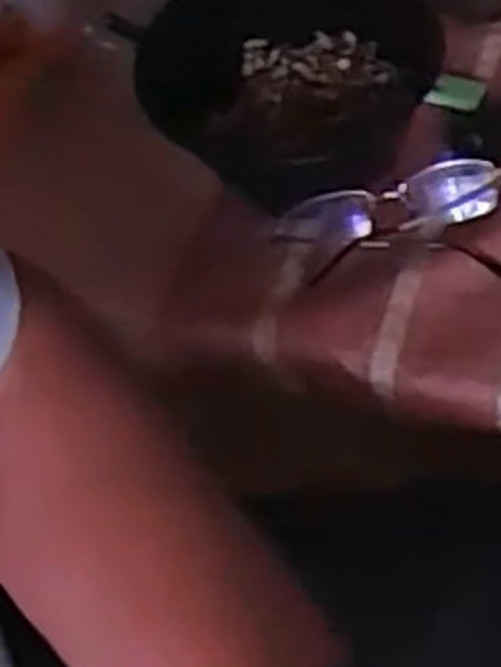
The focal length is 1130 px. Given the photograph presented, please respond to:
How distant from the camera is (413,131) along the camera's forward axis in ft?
2.120

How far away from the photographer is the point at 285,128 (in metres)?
0.648

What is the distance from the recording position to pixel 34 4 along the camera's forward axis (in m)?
0.667

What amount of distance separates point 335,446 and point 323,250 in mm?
110

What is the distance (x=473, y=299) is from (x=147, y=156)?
235mm

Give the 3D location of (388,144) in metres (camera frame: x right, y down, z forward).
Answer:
(0.077, -0.106, 0.626)

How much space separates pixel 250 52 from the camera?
26.42 inches

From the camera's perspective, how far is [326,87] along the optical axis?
25.84 inches

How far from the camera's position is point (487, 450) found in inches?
23.84

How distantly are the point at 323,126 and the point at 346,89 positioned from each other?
3.1cm

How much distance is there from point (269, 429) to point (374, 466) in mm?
62

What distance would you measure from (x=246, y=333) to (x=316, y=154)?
0.363 feet

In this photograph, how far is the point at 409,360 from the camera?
58.1 centimetres

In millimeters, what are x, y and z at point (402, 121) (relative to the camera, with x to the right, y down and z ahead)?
(86, -121, 632)

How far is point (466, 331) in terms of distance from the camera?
0.580m

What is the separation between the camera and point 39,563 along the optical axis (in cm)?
38.5

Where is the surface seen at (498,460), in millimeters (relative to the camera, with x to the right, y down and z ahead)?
(132, 68, 603)
